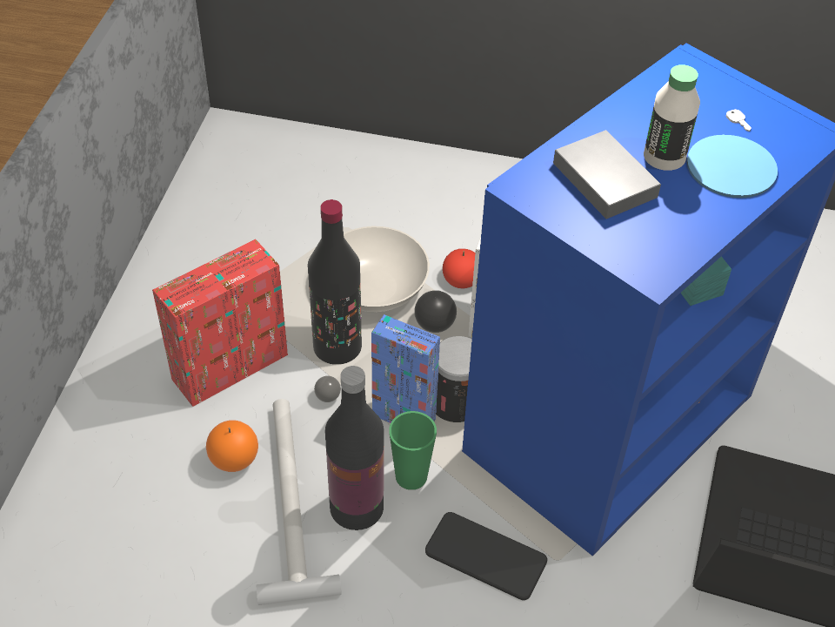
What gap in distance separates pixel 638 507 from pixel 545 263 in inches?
19.71

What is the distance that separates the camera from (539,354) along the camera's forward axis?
146.7cm

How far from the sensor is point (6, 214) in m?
1.54

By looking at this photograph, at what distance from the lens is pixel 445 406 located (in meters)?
1.76

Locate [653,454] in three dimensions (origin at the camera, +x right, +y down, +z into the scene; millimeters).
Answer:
(342, 204, 1744)

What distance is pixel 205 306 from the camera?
1668mm

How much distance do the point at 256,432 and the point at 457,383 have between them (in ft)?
1.02

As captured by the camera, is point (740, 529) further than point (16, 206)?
Yes

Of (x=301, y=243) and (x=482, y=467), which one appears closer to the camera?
(x=482, y=467)

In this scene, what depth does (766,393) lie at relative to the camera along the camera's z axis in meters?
1.84

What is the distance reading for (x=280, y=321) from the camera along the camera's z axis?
180.0 centimetres

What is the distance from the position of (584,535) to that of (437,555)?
0.662 ft

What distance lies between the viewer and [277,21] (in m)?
2.07

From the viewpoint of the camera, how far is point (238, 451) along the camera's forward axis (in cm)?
168.1

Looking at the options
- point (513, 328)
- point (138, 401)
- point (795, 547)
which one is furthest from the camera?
point (138, 401)

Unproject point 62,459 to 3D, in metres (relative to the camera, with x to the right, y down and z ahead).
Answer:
(-0.512, 0.210, 1.734)

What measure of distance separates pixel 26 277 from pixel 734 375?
103.4cm
